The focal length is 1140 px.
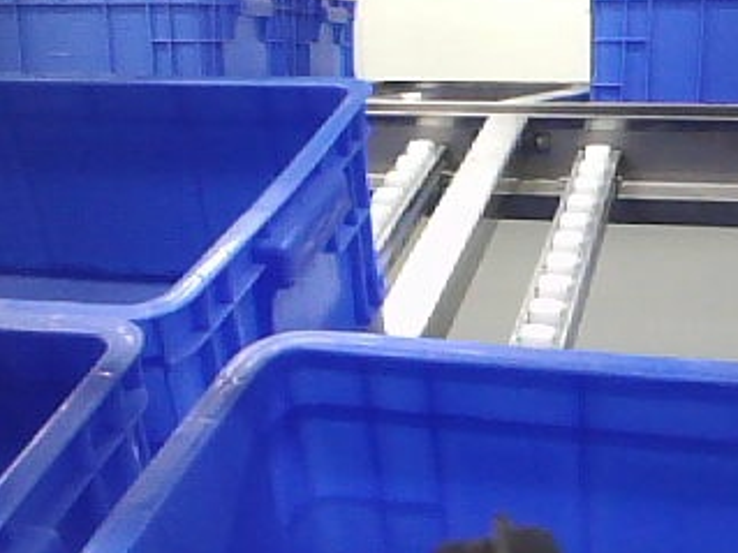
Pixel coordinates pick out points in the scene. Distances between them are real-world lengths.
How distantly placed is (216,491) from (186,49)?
125.3 cm

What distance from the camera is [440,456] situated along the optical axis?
1.614ft

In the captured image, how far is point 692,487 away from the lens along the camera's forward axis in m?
0.459

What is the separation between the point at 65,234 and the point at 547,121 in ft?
1.564

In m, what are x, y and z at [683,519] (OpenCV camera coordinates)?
(0.132, 0.102, 0.468)

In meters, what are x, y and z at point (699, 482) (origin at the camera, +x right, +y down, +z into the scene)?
(0.136, 0.085, 0.456)

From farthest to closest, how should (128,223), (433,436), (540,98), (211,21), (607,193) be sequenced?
(211,21) > (540,98) > (607,193) > (128,223) > (433,436)

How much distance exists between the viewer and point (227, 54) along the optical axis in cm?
159.3

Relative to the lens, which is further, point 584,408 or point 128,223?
point 128,223

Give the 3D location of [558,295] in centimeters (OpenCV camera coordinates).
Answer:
(14.1, 1.4, 83.6)

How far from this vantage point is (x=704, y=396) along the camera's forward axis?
43.7 centimetres

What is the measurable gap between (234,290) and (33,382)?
4.18 inches

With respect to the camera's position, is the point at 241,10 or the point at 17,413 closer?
the point at 17,413

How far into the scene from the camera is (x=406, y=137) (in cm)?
115.9

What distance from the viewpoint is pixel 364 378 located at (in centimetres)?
48.4

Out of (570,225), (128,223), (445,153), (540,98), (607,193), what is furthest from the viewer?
(540,98)

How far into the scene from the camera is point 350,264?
774mm

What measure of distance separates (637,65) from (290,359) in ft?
3.553

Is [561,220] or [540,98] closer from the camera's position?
[561,220]

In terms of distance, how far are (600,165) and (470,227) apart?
0.201 m

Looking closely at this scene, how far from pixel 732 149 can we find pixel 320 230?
1.785 feet

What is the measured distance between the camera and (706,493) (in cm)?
45.8

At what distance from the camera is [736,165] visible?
1.074 m
